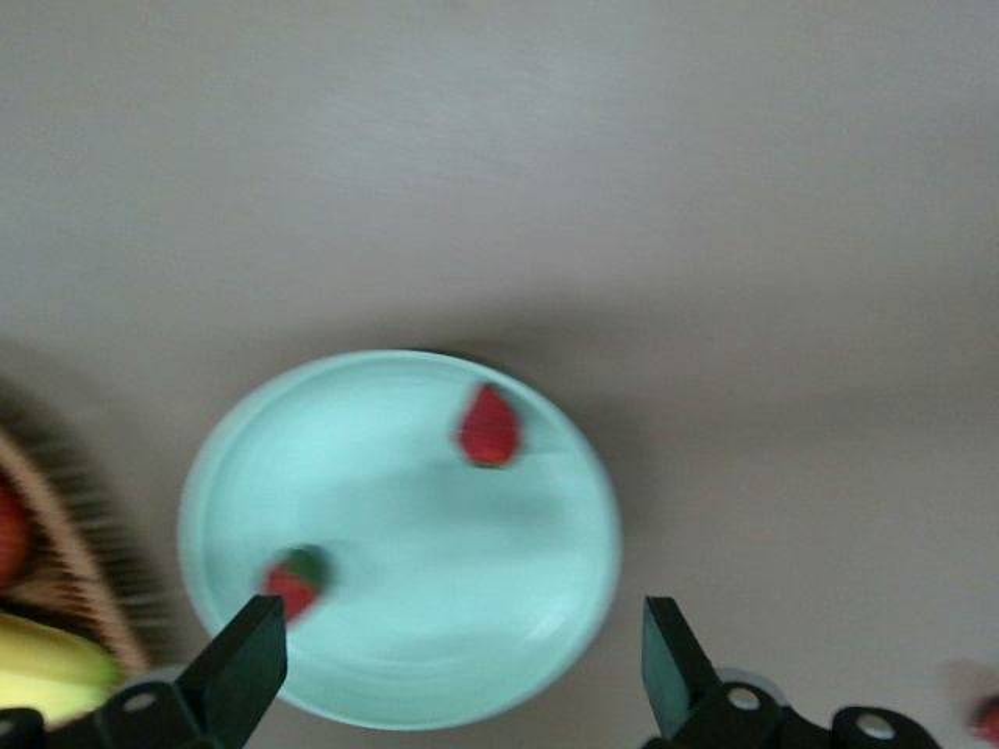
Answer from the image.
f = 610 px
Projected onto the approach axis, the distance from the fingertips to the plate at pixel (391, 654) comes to 5.7 inches.
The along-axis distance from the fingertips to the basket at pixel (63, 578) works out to 4.8 inches.
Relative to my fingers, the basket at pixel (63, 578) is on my left.
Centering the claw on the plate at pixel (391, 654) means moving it 1.9 inches to the left and 3.7 inches down.
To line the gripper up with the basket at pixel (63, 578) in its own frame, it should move 8.0 inches to the left and 1.7 inches down.
